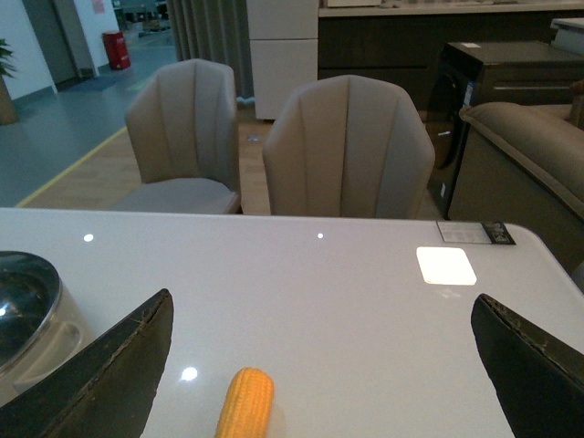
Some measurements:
(1) So how far is the corn at (245, 404) from the small label at (474, 232)?
Solution: About 59.9 centimetres.
(2) For my depth test, please say which of the corn at (245, 404) and the small label at (474, 232) is the farther object.
Solution: The small label.
(3) Measure how far the surface at (352, 392) and the surface at (337, 280) are from each other.
Solution: About 21.6 centimetres.
(4) what depth is the surface at (307, 402) at
Solution: About 43.9 centimetres.
(5) what depth is the surface at (155, 339) at
Solution: About 8.7 centimetres.
(6) The surface at (337, 280) — depth?
Solution: About 64.0 centimetres.
(7) how far away is the surface at (155, 339) from the surface at (281, 424)
Solution: About 38.4 centimetres.
(8) I'd like the distance from the camera to the surface at (352, 392).
Solution: About 45.5 centimetres.
